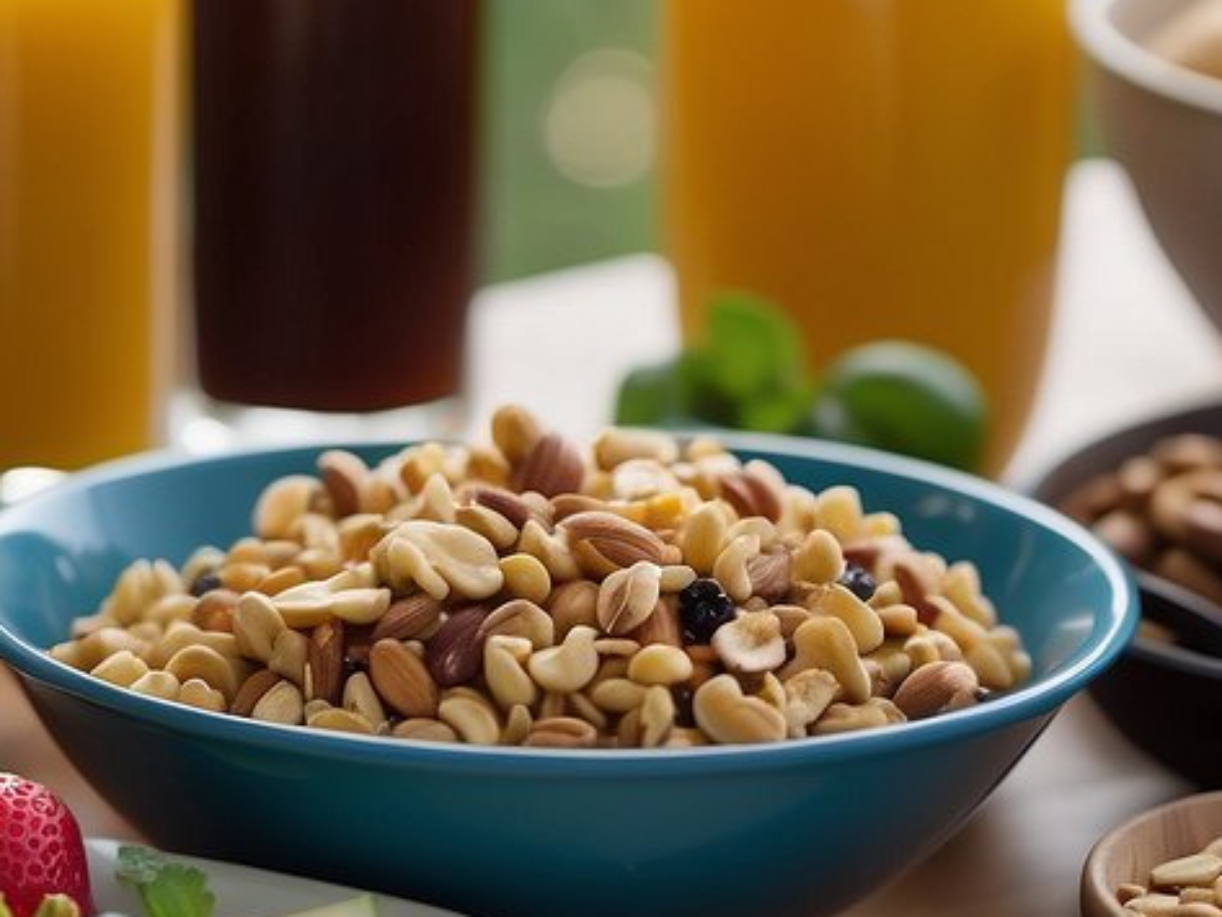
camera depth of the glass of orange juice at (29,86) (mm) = 1144
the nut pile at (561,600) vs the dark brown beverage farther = dark brown beverage
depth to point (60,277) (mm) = 1161
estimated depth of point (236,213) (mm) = 1189
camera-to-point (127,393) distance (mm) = 1178
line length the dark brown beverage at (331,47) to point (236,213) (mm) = 45
